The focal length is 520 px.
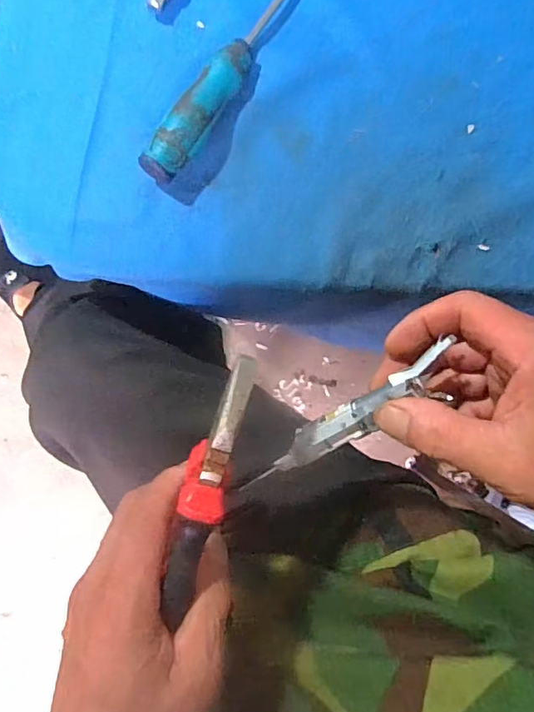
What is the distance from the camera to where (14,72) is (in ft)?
1.146

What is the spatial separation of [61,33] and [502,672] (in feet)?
1.595

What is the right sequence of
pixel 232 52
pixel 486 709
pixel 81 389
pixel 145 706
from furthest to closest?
1. pixel 81 389
2. pixel 232 52
3. pixel 486 709
4. pixel 145 706

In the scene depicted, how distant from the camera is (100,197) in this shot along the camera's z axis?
34.8 centimetres

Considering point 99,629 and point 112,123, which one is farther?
point 112,123

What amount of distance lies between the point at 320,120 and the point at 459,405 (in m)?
0.211

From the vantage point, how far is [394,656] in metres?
0.316

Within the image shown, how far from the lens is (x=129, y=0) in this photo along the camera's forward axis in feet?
1.148

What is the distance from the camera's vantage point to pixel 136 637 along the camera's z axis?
233mm

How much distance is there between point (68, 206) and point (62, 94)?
8.1 centimetres

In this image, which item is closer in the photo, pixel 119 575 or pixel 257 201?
pixel 119 575

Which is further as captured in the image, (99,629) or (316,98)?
(316,98)

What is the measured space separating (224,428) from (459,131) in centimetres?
26.7

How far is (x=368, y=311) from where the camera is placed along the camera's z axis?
0.363 metres

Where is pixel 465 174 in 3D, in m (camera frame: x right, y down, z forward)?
(0.136, -0.125, 0.351)

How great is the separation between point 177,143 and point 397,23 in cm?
18.1

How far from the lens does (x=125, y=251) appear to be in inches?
13.76

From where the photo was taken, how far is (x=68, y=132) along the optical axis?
34.8 cm

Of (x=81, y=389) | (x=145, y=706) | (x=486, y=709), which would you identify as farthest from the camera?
(x=81, y=389)

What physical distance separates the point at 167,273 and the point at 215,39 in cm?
16.9

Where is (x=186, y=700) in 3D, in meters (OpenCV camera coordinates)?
(-0.036, 0.152, 0.239)

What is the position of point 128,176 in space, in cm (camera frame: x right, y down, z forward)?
(-9.6, -12.4, 34.8)

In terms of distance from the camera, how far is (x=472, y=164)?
1.152ft
